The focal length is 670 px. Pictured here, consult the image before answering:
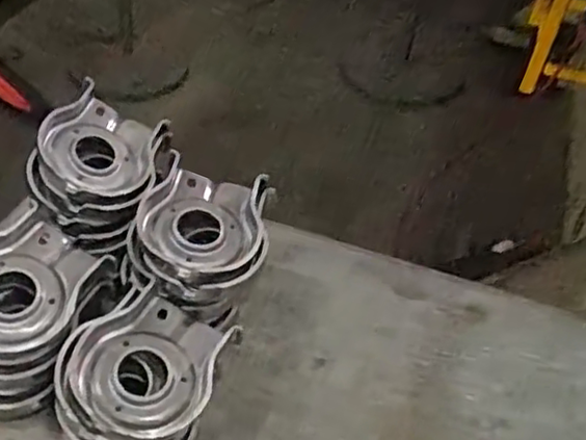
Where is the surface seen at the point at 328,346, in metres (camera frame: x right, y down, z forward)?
(0.031, 0.114, 0.615)

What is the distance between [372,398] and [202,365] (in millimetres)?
149

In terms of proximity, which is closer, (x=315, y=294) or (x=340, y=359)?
(x=340, y=359)

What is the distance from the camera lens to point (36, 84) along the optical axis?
229.1cm

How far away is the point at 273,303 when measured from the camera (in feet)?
2.142

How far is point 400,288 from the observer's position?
681 mm

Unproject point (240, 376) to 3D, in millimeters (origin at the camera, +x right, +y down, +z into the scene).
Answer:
(-46, 134, 579)

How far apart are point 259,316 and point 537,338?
254 mm

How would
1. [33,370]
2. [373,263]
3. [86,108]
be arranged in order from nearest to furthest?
1. [33,370]
2. [86,108]
3. [373,263]

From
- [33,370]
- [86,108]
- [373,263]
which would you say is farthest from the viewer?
[373,263]

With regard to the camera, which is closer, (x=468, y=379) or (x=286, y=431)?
(x=286, y=431)

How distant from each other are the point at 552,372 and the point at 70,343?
1.357 ft

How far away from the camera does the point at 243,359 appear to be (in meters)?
0.593

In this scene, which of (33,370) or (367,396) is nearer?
(33,370)

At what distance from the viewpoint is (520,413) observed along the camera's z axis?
594 millimetres

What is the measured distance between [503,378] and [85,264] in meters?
0.374

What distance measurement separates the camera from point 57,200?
576 millimetres

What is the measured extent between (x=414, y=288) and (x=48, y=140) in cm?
37.8

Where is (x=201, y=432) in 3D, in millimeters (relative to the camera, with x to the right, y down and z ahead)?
(-73, 167, 527)

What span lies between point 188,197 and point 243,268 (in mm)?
100

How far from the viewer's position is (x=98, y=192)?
58.4 centimetres

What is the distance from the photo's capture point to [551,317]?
67.2 cm

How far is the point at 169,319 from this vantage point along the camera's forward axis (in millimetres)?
546
